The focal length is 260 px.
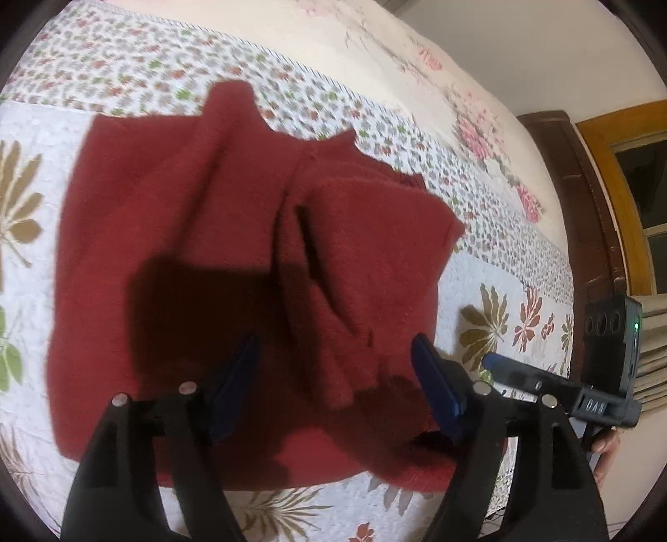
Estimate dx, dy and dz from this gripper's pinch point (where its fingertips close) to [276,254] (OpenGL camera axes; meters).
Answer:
(-0.039, 0.047, -0.039)

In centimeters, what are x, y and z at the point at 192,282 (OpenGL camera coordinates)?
(-8.7, -0.6, -13.9)

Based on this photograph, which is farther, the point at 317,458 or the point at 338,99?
the point at 338,99

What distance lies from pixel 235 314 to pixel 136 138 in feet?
0.46

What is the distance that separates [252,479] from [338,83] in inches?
15.75

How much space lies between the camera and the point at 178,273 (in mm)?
134

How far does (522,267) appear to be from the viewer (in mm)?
397

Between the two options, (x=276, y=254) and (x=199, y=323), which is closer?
(x=199, y=323)

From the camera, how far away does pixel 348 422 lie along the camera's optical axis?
151 mm

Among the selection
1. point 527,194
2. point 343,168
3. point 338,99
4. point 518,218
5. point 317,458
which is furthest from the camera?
point 527,194

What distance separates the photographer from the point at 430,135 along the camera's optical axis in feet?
1.03

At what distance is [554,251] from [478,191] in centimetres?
44.9

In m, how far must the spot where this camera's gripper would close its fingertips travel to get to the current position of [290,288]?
0.05

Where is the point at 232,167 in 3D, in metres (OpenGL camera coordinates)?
(-0.072, 0.074, -0.158)

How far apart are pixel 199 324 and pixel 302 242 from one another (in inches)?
3.34

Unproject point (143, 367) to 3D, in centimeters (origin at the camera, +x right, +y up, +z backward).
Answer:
(-11.3, -5.6, -11.2)

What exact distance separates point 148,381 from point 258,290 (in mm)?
94

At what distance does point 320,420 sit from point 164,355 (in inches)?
4.41

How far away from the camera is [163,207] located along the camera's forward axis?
128mm

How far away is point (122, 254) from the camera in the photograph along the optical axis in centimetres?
11.3

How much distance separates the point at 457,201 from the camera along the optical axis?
315 millimetres

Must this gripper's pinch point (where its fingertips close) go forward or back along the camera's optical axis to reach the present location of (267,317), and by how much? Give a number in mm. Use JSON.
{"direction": "forward", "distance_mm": 30}

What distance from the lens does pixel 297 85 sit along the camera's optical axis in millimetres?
218

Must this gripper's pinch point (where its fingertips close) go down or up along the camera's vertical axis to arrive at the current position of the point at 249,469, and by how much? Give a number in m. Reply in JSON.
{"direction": "down", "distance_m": 0.098}

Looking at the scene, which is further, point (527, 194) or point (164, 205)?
point (527, 194)

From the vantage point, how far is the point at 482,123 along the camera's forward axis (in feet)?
1.75

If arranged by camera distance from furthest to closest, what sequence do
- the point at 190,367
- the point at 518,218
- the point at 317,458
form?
the point at 518,218 > the point at 317,458 > the point at 190,367
